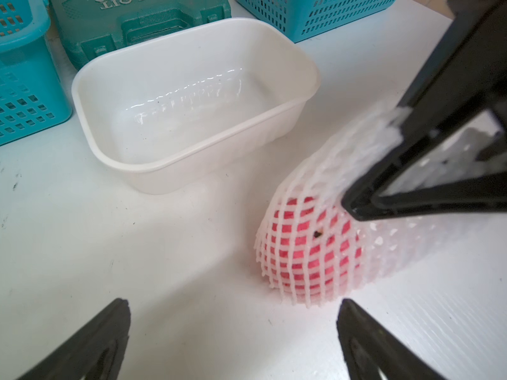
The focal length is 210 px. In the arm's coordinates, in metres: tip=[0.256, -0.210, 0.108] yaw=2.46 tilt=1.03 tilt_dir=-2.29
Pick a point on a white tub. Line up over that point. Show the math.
White tub: at (168, 168)
Spot straight below the gripper: (227, 319)
Error right in the image: about -0.055 m
Error up in the image: about 0.105 m
Image right, in the arm's axes = (cos(yaw), sin(yaw)) = (cos(2.46), sin(2.46)) = (-0.777, 0.630)
Image up, in the arm's axes = (-sin(yaw), cos(yaw)) = (-0.630, -0.777)
Move = error right * image right + error up * image up = -0.055 * (-0.777, 0.630) + 0.105 * (-0.630, -0.777) = (-0.023, -0.116) m
New position = tip + move = (0.256, -0.210) + (-0.023, -0.116) = (0.233, -0.326) m
Distance to move = sqrt((-0.023)^2 + (-0.116)^2) = 0.118 m
Lined up before the move (within 0.02 m)? 0.118 >= 0.02, so no
